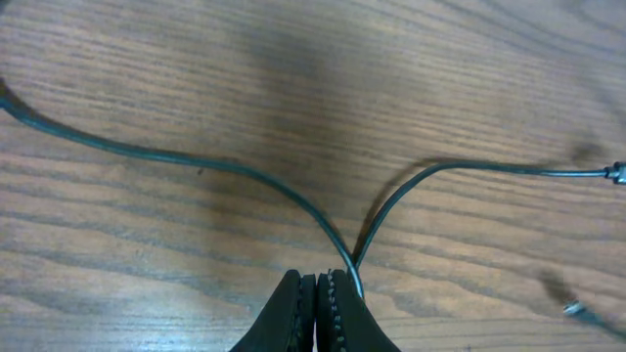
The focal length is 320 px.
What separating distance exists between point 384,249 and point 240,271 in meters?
0.08

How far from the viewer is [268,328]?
0.204 ft

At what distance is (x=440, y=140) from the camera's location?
0.675 feet

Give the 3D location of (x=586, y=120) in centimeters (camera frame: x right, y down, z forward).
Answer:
(20.7, -4.2, 24.0)

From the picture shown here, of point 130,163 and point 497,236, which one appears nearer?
point 130,163

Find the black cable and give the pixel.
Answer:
(197, 161)

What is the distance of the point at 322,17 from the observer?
203 millimetres

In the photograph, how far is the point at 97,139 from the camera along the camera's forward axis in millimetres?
158

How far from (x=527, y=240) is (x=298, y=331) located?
7.70 inches

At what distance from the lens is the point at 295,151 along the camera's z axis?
18.1 centimetres

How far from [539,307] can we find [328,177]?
0.16 m

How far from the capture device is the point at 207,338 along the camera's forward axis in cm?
15.3

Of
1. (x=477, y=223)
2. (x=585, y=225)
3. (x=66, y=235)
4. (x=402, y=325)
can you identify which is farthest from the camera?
(x=585, y=225)

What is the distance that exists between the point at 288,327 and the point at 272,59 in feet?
0.53

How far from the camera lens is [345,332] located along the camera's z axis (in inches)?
2.39

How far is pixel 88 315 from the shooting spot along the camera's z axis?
14.3 cm

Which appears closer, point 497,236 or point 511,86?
point 497,236

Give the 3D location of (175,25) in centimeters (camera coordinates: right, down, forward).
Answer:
(-7.9, -8.5, 17.9)
